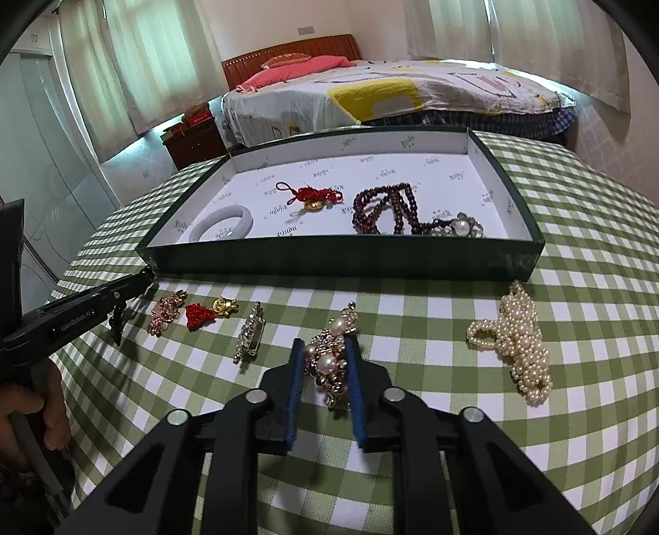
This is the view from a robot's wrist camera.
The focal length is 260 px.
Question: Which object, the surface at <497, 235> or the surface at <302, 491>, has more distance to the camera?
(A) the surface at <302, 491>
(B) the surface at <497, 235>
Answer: (B) the surface at <497, 235>

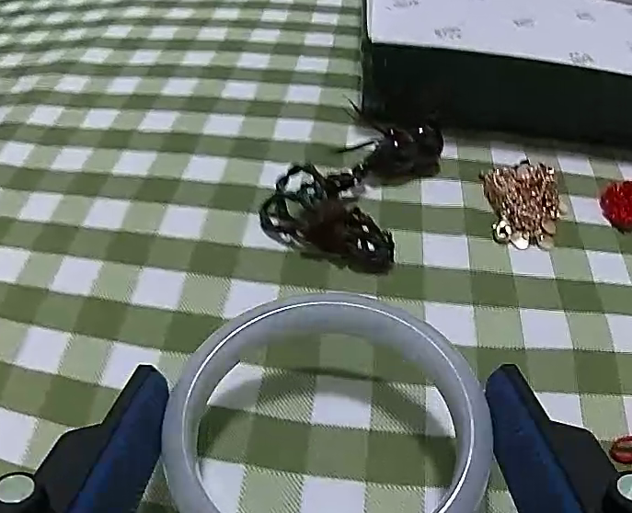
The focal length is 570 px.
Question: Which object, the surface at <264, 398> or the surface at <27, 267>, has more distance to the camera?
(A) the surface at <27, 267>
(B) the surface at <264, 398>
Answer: (A) the surface at <27, 267>

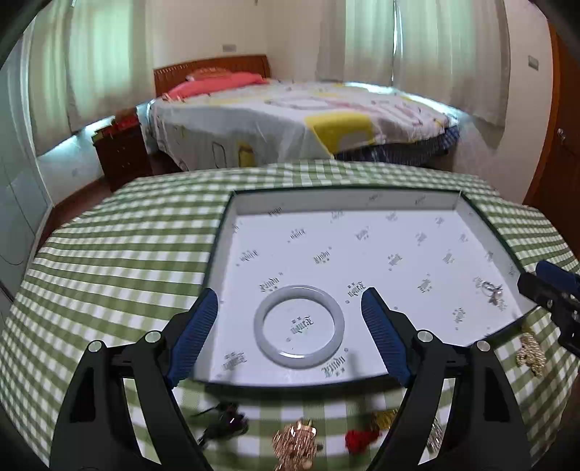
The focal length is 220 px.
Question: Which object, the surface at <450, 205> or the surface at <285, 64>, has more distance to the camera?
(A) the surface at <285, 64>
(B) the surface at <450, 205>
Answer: (A) the surface at <285, 64>

